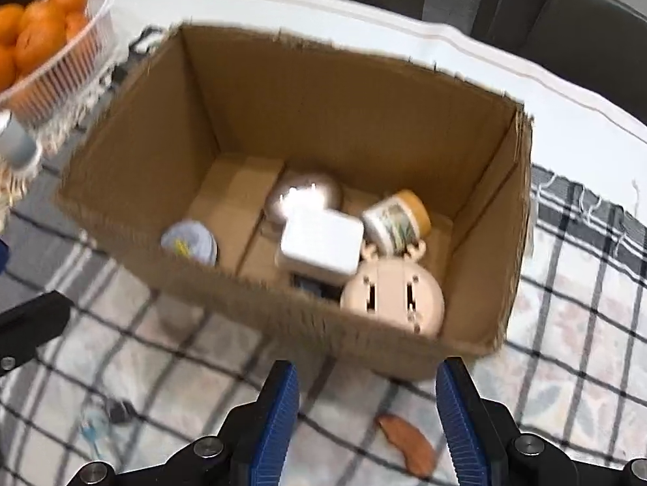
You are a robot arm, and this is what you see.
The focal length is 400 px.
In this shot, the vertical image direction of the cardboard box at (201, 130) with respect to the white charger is up.
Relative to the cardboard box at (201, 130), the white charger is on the right in the image.
